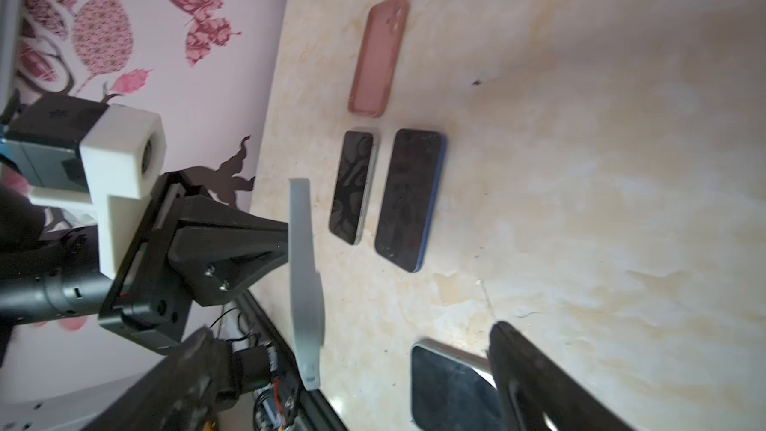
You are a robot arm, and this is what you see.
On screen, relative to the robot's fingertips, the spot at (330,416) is lower.
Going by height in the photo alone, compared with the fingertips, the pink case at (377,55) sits higher.
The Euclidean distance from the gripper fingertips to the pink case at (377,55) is 14.8 inches.
